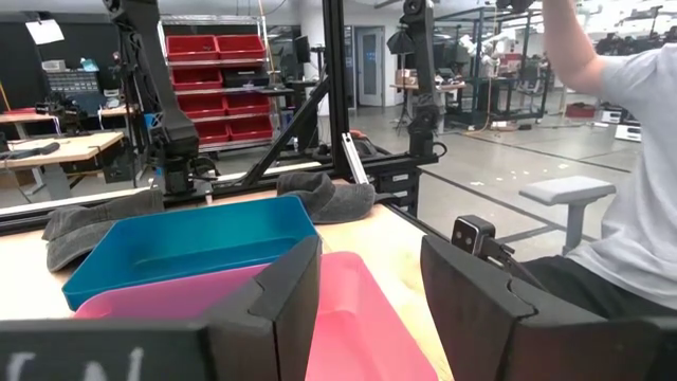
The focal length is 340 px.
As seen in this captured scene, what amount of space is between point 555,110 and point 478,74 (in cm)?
124.1

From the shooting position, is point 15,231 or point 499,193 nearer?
point 15,231

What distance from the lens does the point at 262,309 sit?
6.2cm

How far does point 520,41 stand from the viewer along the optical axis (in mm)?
4470

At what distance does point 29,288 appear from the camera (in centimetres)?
45.1

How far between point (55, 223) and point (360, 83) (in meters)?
4.565

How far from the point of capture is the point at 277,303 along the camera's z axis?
2.54 inches

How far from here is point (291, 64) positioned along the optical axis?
4448mm

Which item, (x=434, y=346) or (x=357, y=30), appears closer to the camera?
(x=434, y=346)

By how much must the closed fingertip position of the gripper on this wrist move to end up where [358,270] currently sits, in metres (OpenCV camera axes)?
(0.007, 0.060, 0.244)

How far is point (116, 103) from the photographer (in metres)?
3.635

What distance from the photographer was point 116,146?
228.7 cm

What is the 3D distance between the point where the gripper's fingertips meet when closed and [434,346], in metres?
0.267

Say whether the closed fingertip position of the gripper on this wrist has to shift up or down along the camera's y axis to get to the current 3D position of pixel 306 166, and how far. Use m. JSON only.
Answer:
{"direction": "up", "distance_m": 0.089}

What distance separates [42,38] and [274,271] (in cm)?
472.9

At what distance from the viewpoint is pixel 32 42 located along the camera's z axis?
3.403m

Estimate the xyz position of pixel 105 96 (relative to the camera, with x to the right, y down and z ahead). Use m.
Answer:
(-2.510, -1.030, 3.602)

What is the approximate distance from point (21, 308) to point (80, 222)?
16.2 centimetres

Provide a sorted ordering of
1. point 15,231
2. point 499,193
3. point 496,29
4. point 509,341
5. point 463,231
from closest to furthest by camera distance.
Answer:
1. point 509,341
2. point 463,231
3. point 15,231
4. point 499,193
5. point 496,29

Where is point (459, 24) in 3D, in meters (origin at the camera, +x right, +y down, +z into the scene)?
(1.567, -2.238, 4.506)

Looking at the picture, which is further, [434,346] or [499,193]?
[499,193]

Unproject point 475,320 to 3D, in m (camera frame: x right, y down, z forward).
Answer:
(0.028, 0.027, 0.072)

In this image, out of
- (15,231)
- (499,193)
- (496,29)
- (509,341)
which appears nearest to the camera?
(509,341)

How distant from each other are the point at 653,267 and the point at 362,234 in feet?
1.374

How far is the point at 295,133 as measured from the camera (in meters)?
0.778

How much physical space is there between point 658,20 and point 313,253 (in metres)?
5.334

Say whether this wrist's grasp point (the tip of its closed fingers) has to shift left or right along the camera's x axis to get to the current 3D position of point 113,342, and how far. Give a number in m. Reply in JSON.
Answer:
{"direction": "left", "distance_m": 0.034}
